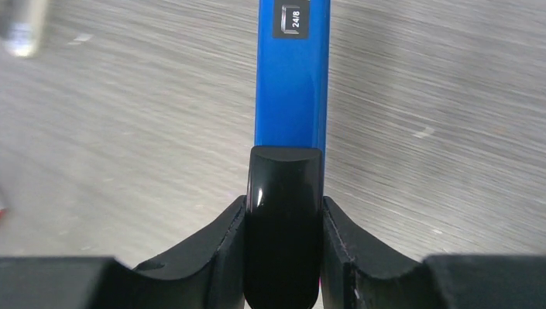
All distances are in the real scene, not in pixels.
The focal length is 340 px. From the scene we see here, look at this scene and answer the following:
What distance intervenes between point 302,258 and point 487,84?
0.196 metres

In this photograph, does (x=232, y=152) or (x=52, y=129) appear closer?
(x=232, y=152)

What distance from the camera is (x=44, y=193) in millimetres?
372

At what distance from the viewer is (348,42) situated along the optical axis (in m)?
0.257

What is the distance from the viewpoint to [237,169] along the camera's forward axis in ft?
0.956

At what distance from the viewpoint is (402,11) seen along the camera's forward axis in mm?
243

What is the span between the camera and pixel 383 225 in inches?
9.82

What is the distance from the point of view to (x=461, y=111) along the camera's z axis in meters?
0.230

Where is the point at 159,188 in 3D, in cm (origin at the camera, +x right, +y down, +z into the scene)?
(-10.6, 3.2, 32.0)

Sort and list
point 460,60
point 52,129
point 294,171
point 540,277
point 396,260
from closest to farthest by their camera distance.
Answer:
1. point 540,277
2. point 396,260
3. point 294,171
4. point 460,60
5. point 52,129

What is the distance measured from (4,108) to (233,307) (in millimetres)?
421

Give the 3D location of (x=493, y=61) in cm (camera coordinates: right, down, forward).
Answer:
(15.2, -6.4, 22.2)

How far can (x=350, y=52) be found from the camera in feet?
0.841

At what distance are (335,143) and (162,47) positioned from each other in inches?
7.27

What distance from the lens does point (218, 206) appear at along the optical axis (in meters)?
0.298

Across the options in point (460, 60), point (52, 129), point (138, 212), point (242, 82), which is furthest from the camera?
point (52, 129)

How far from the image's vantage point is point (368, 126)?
0.829 feet

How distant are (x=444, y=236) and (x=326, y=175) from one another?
0.097 metres

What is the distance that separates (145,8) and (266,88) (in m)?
0.259

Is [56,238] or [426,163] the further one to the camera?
[56,238]

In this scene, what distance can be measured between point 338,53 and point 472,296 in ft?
0.816

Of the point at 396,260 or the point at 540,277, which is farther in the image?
the point at 396,260

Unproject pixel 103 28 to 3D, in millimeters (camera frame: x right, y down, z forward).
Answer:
(-167, -125, 340)
